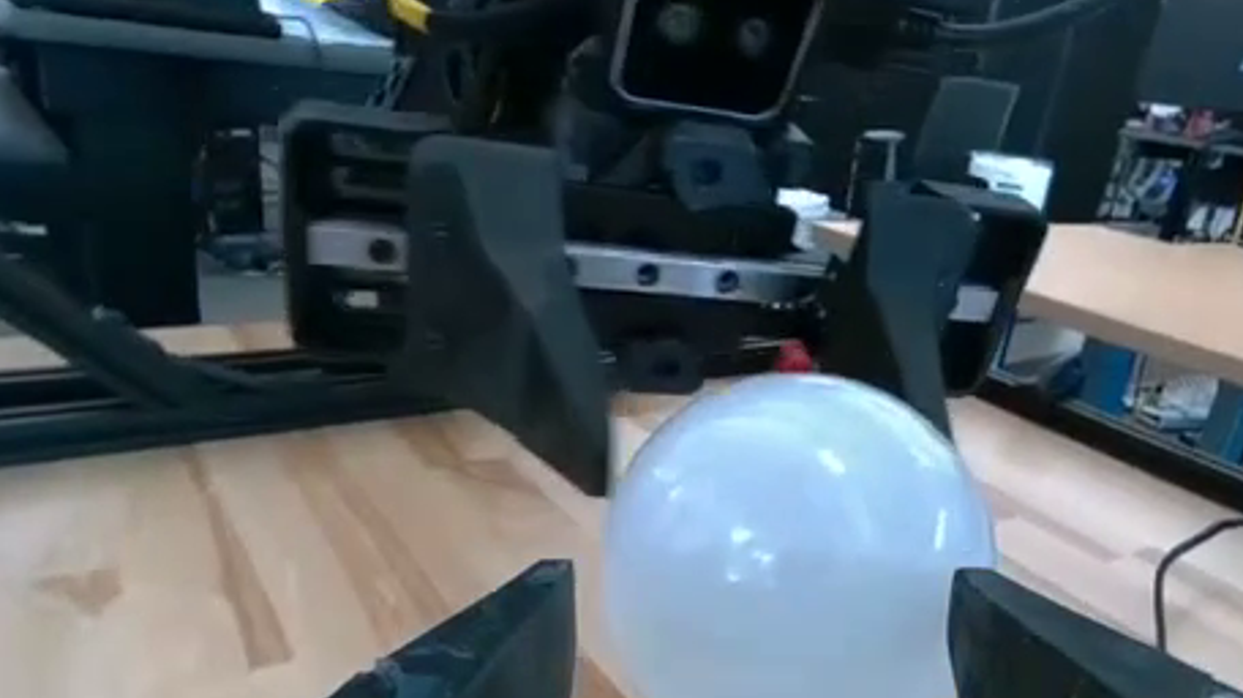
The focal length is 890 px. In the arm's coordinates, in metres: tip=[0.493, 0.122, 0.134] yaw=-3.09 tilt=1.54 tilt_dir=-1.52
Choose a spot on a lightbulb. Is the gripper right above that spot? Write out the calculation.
Lightbulb: at (794, 601)
Spot straight below the gripper: (761, 648)
Gap right in the image ≈ 0.004 m
Gap up in the image ≈ 0.004 m
Image right, in the arm's axes = (cos(yaw), sin(yaw)) = (cos(-3.09), sin(-3.09)) = (-0.999, -0.052)
Image up, in the arm's axes = (-sin(yaw), cos(yaw)) = (0.052, -0.999)
Move = gap right × image right + gap up × image up = 0.004 × (-0.999, -0.052) + 0.004 × (0.052, -0.999) = (-0.004, -0.004) m
Target = tip + move = (0.493, 0.122) + (-0.004, -0.004) = (0.489, 0.118) m
Distance to move = √((-0.004)² + (-0.004)²) = 0.006 m
Lined up (within 0.02 m)? 0.006 < 0.02, so yes
